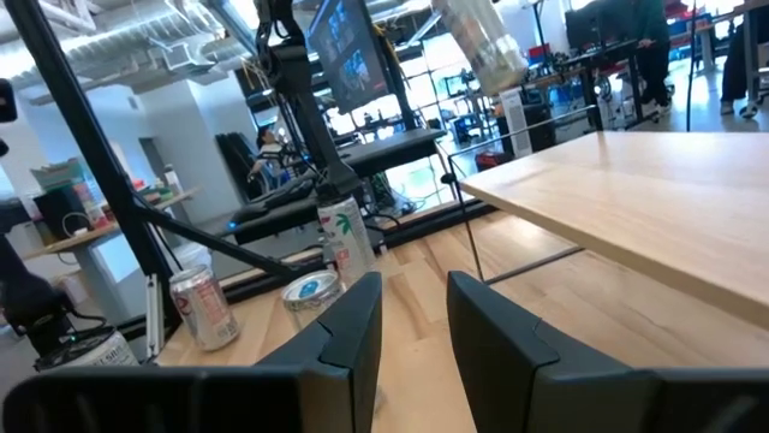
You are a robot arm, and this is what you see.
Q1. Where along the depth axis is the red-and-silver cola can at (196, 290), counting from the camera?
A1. approx. 55.3 centimetres

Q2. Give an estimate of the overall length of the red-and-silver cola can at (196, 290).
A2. approx. 12.6 centimetres

